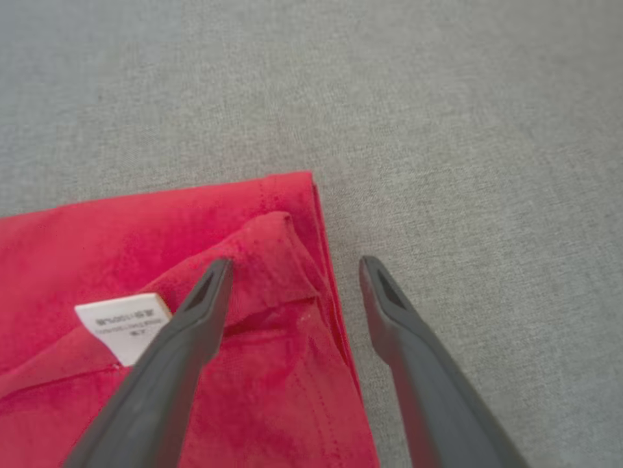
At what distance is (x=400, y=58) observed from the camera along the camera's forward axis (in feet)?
0.569

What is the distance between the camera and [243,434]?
4.26 inches

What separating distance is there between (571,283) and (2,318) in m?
0.240

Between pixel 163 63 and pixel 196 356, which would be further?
pixel 163 63

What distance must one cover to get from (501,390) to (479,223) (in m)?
0.067

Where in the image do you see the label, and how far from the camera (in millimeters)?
[126, 322], 100 millimeters

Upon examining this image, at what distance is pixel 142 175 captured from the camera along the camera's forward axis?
0.487 ft

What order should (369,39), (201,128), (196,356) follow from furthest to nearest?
(369,39)
(201,128)
(196,356)

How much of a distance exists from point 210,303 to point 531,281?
0.412 feet

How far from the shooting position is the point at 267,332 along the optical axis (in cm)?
12.0

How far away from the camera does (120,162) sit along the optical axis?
0.497 ft

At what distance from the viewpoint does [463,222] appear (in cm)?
13.8

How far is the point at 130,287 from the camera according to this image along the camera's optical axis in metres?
0.126

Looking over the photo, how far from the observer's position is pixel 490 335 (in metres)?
0.123

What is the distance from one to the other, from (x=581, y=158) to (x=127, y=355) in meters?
0.212

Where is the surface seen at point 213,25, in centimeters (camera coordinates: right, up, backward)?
(-5.6, 11.8, -18.7)

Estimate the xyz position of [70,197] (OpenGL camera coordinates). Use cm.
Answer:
(-11.2, 1.7, -14.5)

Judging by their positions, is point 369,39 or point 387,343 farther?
point 369,39
